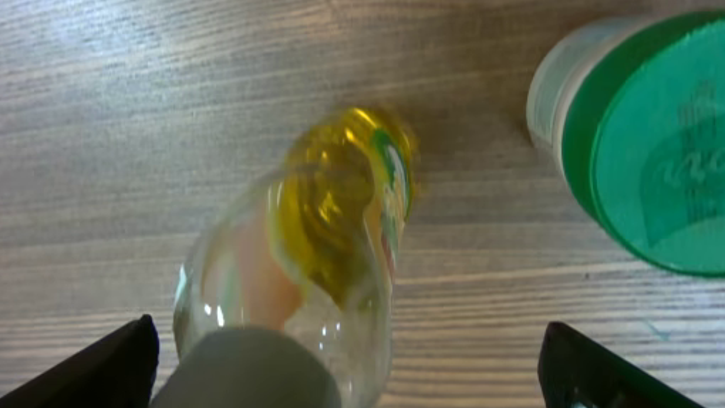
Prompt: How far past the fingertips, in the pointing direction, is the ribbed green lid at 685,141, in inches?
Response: 1.2 inches.

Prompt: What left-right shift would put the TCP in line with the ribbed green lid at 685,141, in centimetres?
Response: 8.0 centimetres to the right.

